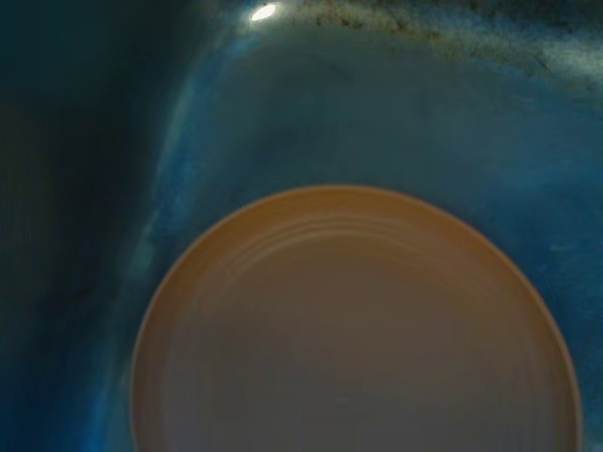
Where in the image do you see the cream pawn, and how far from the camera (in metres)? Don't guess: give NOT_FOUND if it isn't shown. NOT_FOUND
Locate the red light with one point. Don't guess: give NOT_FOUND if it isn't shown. NOT_FOUND
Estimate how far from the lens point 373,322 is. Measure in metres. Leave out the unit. 0.218
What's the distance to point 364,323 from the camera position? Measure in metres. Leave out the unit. 0.218
